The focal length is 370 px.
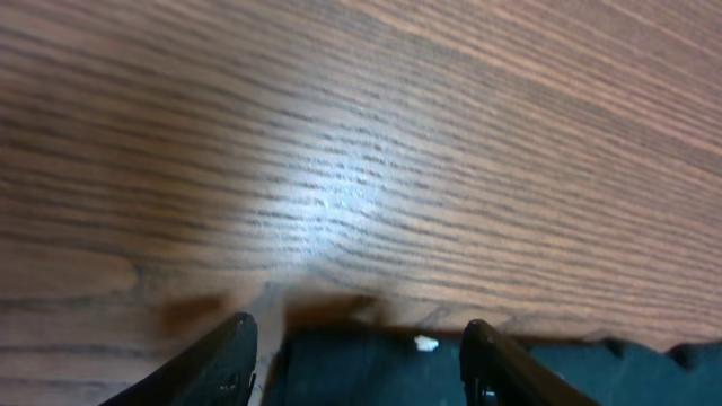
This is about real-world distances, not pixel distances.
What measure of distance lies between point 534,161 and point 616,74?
0.058 metres

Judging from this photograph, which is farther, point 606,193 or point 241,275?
point 606,193

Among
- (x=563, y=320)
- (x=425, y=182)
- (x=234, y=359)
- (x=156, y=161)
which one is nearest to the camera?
(x=234, y=359)

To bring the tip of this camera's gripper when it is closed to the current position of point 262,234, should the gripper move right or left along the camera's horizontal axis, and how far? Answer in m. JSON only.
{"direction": "left", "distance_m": 0.030}

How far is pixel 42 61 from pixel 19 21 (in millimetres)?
10

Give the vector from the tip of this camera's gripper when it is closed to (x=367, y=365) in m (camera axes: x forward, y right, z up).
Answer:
(0.026, 0.002, -0.020)

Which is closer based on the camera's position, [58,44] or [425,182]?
[58,44]

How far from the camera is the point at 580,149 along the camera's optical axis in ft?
0.494

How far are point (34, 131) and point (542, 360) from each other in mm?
180

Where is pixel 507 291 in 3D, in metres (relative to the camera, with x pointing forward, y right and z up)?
(0.141, 0.056, -0.034)

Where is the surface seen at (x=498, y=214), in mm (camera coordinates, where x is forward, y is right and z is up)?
(139, 51, -4)

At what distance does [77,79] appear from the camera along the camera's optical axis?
0.095 meters

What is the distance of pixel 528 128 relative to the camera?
0.142 m

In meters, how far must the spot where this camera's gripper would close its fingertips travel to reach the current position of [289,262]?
0.033

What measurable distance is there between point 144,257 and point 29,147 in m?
0.039

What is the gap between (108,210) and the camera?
0.098 meters

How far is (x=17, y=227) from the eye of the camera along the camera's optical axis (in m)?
0.092

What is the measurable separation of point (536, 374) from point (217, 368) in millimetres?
60

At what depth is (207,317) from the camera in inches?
4.23

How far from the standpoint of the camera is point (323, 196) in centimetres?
11.7

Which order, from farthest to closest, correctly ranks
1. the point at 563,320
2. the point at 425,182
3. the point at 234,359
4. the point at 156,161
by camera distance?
the point at 563,320 > the point at 425,182 > the point at 156,161 > the point at 234,359

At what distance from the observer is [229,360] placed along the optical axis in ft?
0.255

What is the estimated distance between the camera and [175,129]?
10.3 centimetres

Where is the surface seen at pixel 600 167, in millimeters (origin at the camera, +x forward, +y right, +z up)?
(155, 101, 16)

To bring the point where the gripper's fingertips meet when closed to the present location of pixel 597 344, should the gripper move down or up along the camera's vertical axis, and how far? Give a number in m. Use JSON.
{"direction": "down", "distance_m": 0.026}

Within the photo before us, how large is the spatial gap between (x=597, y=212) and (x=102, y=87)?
0.599 feet
